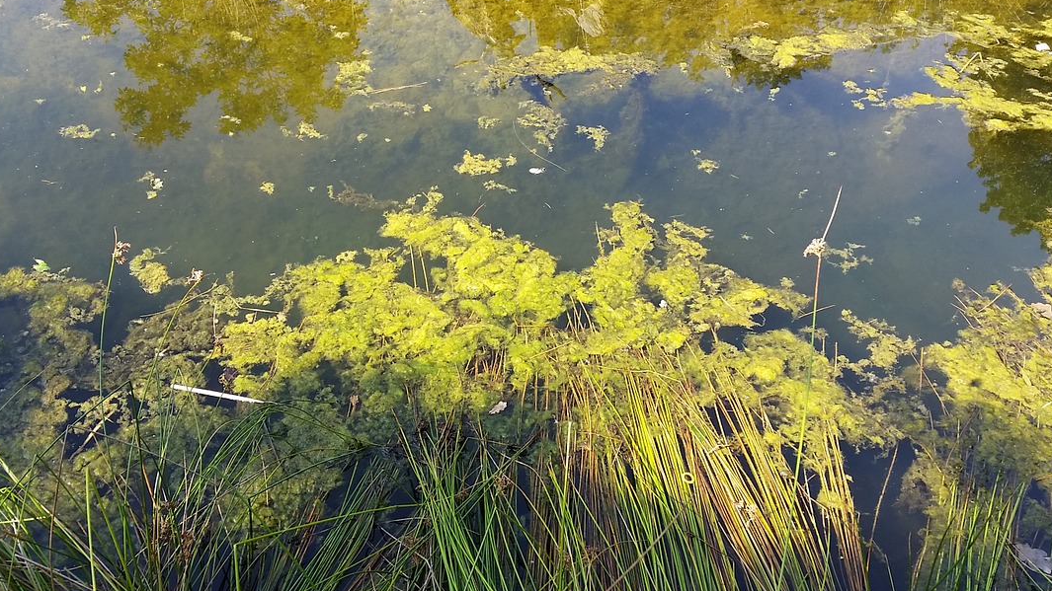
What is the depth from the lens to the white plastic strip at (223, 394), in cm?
221.7
